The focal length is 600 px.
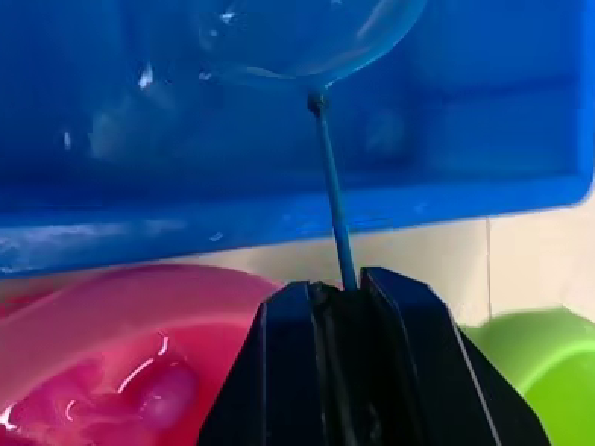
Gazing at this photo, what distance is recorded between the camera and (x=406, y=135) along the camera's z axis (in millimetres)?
228

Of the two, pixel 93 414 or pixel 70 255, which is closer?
pixel 70 255

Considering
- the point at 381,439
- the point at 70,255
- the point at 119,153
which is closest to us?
the point at 381,439

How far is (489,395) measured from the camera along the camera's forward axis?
6.3 cm

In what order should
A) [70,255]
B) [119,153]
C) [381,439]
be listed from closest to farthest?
[381,439], [70,255], [119,153]

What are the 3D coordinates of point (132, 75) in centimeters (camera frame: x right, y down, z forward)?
(-4.6, -4.1, 17.0)

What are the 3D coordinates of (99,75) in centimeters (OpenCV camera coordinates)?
(-5.4, -4.0, 16.5)

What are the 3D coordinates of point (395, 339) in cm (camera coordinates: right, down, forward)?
(1.1, 1.3, 6.7)

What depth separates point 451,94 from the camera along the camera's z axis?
0.22 metres

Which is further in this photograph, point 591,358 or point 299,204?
point 591,358

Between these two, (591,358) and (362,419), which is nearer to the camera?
(362,419)

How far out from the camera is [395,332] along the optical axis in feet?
0.22

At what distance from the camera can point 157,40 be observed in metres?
0.17

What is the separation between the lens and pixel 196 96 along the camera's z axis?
178mm

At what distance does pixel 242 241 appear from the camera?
4.91 inches

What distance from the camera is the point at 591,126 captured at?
0.20 metres

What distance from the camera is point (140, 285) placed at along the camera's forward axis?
4.86 inches

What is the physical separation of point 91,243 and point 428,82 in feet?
0.52

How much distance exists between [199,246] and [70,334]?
30mm

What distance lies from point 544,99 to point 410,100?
48 millimetres

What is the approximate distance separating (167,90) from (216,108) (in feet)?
0.05

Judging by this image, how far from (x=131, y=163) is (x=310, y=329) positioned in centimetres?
11.4

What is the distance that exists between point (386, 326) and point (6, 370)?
74 mm
